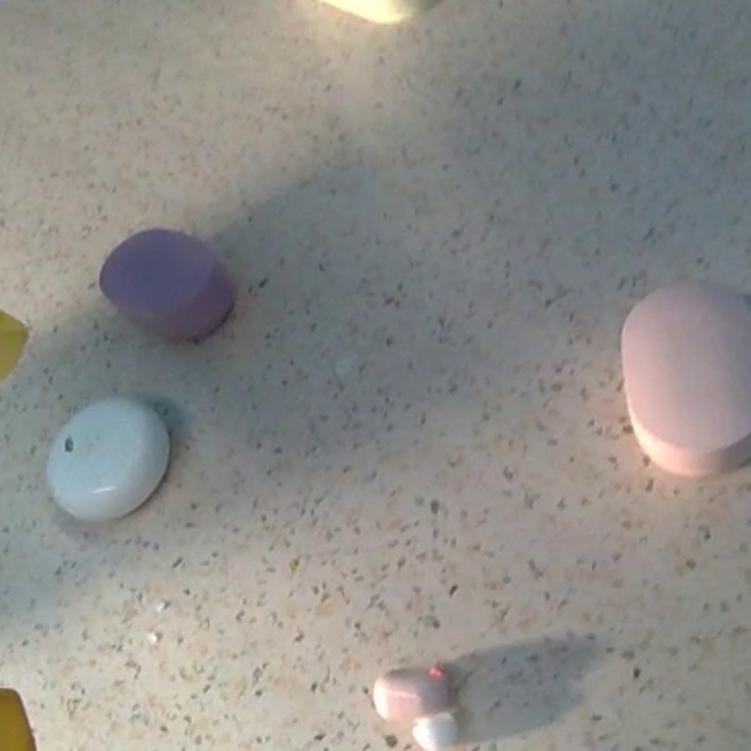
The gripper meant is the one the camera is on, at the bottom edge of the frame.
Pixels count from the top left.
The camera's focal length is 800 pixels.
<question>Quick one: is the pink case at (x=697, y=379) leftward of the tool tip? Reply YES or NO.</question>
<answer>NO</answer>
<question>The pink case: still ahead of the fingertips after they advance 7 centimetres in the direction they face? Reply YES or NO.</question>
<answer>YES</answer>
